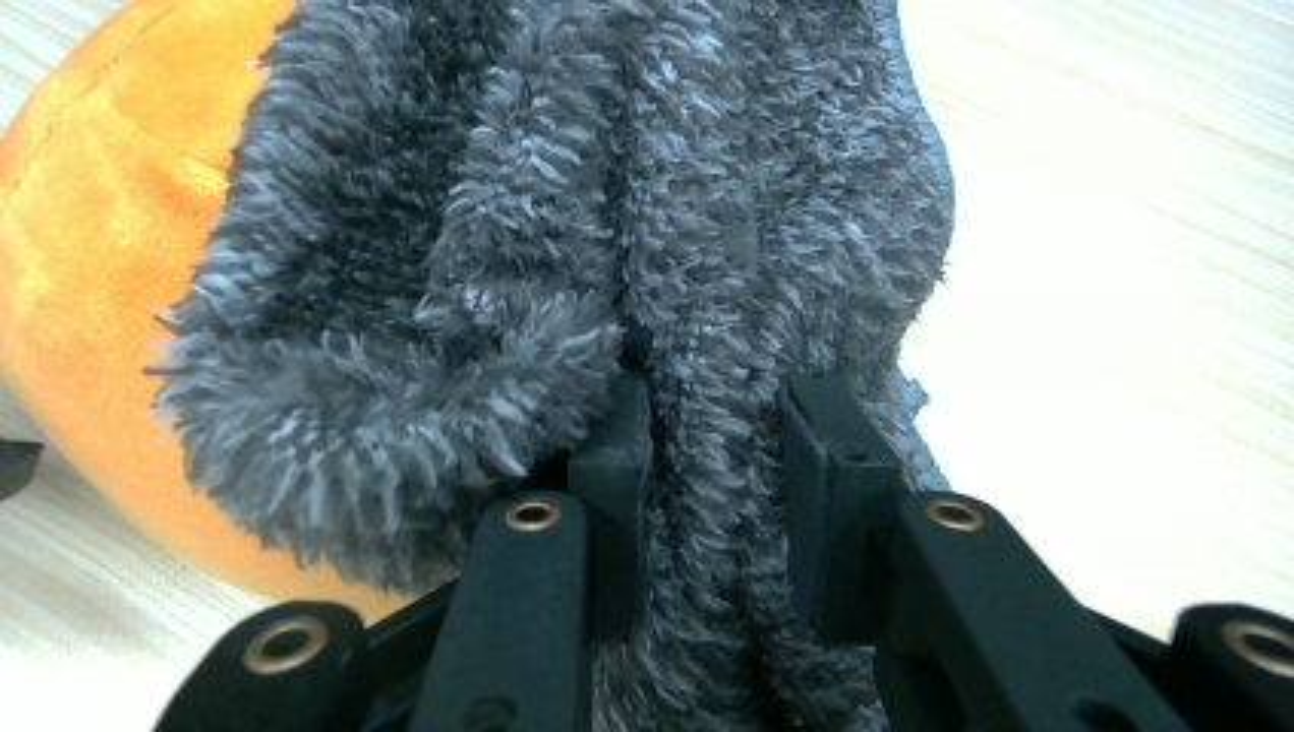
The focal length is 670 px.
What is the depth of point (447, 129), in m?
0.098
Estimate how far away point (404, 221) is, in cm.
9.6
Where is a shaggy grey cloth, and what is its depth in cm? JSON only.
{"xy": [611, 230], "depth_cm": 9.6}
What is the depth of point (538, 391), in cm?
8.1
